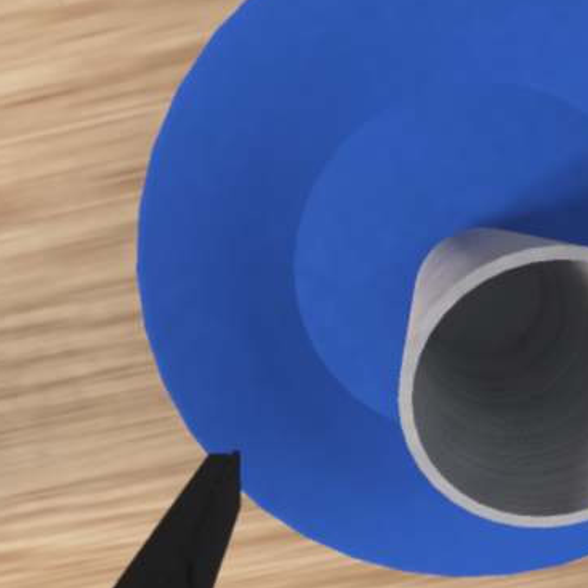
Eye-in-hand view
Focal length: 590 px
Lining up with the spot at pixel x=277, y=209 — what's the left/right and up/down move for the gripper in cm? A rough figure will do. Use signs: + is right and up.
[-5, +4]
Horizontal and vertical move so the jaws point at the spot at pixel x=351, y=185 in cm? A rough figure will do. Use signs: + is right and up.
[-2, +5]
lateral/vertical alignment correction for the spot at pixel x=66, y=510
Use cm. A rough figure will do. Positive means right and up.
[-14, -8]
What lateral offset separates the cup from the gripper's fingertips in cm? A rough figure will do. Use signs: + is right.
+4
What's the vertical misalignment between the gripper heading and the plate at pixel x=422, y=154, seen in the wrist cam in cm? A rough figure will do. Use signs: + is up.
+6
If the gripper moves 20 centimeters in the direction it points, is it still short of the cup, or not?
Nope.
